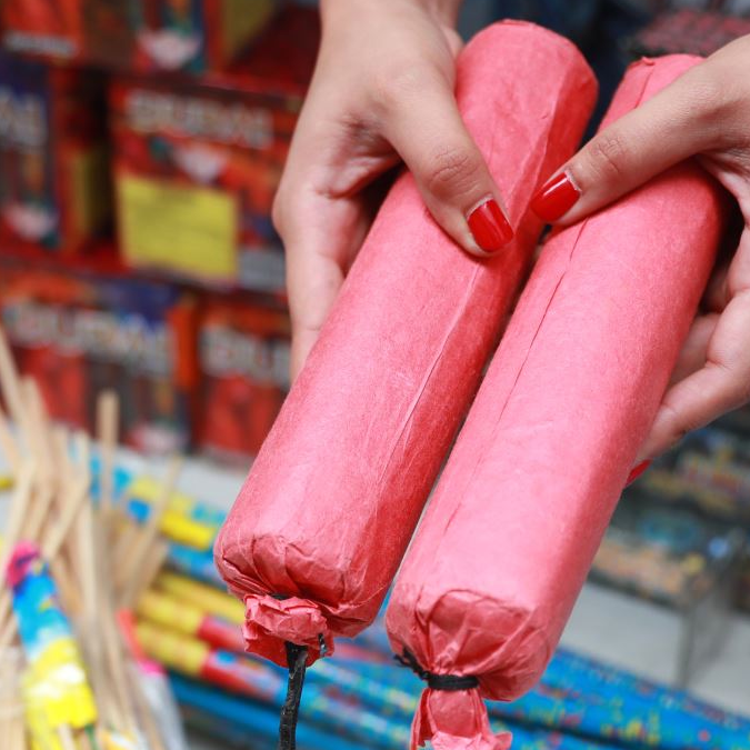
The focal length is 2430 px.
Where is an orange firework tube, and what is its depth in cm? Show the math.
Position in the image: (555, 446)
Opposite edges: (417, 746), (692, 61)
Apparent size = √((692 - 417)² + (746 - 61)²) = 738 px
True size ≈ 23.0 cm
Distance = focal length × true size / apparent size = 2430 × 23.0 / 738 = 75.7 cm
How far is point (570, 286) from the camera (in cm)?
79.2
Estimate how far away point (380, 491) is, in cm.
76.5
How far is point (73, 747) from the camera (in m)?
1.030
